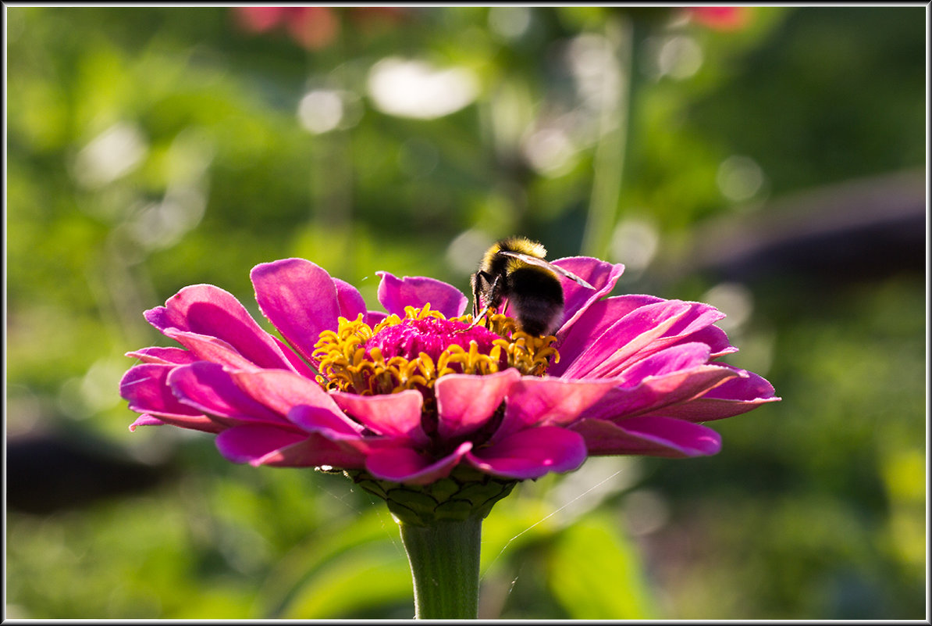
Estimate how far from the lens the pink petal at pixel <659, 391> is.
It's 6.1in away.
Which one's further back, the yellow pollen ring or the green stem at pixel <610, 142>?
My answer is the green stem.
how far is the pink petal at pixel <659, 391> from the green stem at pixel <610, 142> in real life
I'd say 5.7in.
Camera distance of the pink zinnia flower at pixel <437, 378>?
It's about 6.7in away.
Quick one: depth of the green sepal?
Roughly 6.4in from the viewpoint.
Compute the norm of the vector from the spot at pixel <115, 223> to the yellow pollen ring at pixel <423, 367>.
About 8.7in.
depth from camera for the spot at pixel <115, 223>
14.7in or so.
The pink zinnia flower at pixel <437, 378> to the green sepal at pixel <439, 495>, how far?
The distance is about 0.6in.
